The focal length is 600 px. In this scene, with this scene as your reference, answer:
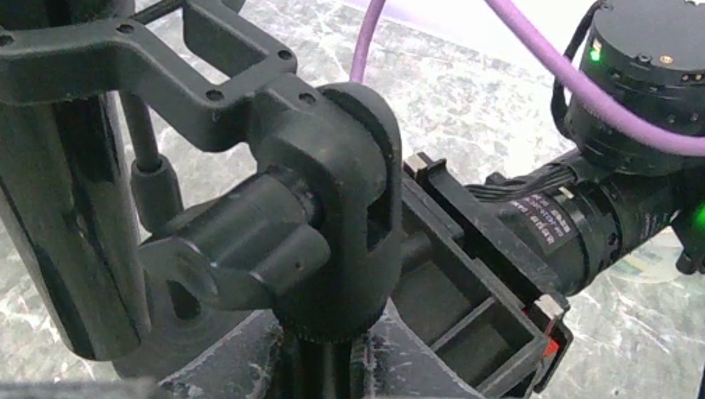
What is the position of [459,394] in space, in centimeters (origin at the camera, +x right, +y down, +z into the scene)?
(1.3, 2.4, 7.5)

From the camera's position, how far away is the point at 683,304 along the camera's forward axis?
44.7 cm

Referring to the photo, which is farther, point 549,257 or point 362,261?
point 549,257

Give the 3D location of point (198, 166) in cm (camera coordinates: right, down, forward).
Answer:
(-13.5, -2.9, 53.5)

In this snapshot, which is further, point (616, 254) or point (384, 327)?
point (616, 254)

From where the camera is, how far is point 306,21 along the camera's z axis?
2.353 ft

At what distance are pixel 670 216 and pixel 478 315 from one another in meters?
0.133

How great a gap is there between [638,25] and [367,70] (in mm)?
445

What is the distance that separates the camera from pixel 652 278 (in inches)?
18.07

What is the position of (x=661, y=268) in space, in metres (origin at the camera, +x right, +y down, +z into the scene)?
(0.235, 0.053, 0.452)

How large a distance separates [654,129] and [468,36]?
0.527 meters

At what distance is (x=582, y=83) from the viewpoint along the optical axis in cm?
20.7

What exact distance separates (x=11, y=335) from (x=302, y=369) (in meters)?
0.398

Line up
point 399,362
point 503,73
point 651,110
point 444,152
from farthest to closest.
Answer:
point 503,73 > point 444,152 > point 651,110 > point 399,362

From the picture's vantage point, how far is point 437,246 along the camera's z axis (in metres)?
0.220

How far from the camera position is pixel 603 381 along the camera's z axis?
0.400 m

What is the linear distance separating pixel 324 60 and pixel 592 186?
0.451m

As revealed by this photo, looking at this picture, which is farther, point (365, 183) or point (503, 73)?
point (503, 73)

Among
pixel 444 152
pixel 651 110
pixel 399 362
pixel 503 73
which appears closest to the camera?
pixel 399 362

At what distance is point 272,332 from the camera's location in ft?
0.325

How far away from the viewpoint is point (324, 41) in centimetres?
68.9

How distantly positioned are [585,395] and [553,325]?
21.4 cm

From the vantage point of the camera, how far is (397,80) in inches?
25.24
